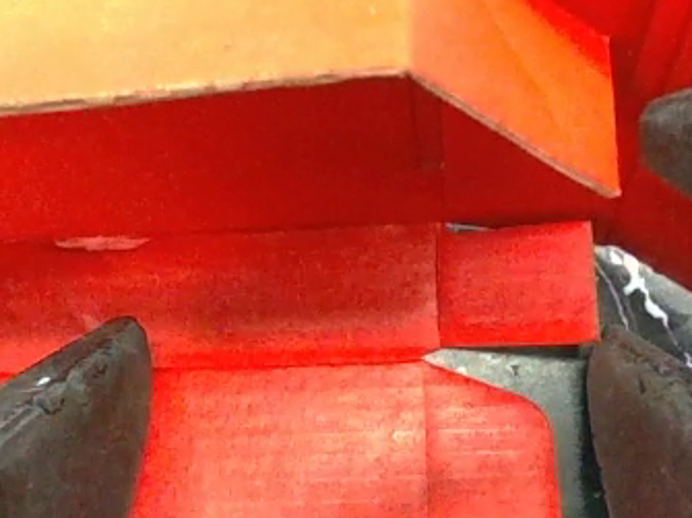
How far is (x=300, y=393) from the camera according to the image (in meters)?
0.155

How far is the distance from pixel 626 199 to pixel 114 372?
8.1 centimetres

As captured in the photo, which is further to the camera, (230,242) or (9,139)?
(230,242)

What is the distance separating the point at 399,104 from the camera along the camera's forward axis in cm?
11.0

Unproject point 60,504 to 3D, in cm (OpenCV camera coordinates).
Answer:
(-3.4, 3.0, 11.0)

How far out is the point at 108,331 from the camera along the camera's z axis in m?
0.141

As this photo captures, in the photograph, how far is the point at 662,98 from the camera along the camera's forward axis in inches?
4.04

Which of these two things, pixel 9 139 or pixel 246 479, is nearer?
pixel 9 139

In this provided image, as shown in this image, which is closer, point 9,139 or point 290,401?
point 9,139

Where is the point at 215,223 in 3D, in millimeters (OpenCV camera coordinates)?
(-22, -6, 153)

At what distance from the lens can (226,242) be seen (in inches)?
6.17

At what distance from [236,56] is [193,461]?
3.67 inches

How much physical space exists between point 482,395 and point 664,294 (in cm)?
3.7

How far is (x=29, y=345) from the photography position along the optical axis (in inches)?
6.24

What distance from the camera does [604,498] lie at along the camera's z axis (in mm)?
151

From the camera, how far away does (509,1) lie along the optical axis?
0.298ft

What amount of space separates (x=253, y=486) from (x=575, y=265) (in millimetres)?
66

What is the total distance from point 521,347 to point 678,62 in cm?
7.0

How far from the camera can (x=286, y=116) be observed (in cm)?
11.3

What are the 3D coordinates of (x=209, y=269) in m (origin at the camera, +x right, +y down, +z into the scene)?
(-0.023, 0.002, 0.156)

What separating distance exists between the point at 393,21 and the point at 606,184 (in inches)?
1.10
